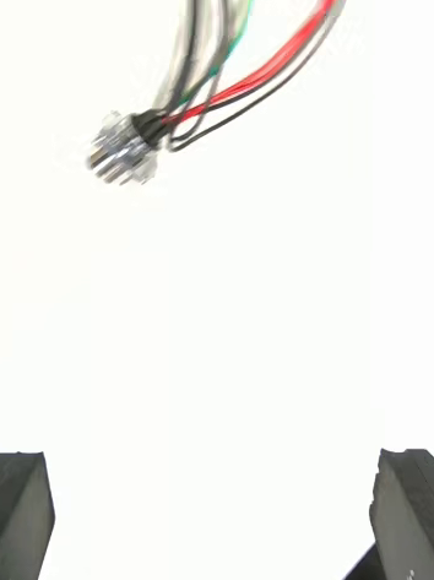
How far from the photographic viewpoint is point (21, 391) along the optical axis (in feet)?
0.98

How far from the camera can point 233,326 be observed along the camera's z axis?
289 millimetres

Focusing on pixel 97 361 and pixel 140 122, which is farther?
pixel 97 361

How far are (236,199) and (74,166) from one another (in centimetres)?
8.5

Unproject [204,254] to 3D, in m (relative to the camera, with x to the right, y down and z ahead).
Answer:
(-0.007, -0.020, 0.267)

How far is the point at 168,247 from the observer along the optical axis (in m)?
0.26

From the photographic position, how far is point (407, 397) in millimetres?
321

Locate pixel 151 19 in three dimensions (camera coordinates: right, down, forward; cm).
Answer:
(-3.0, -12.6, 21.2)

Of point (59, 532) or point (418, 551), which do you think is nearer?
point (418, 551)

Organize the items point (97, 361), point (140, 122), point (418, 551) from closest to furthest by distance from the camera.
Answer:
1. point (418, 551)
2. point (140, 122)
3. point (97, 361)

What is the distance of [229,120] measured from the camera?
23.5cm

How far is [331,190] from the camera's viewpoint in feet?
0.84

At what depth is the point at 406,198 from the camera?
260 mm

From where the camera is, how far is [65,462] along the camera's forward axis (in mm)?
326

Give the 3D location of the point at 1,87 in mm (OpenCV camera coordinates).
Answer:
(-103, -97, 222)

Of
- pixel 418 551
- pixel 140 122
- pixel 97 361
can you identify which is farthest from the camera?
pixel 97 361

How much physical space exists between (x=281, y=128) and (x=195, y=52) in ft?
0.18

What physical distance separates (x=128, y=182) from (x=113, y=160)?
0.01m

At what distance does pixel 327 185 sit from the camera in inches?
9.98

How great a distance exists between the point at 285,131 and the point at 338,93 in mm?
32

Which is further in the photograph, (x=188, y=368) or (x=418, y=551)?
(x=188, y=368)

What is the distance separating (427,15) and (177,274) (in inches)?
7.20

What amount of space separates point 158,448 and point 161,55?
24.0 cm
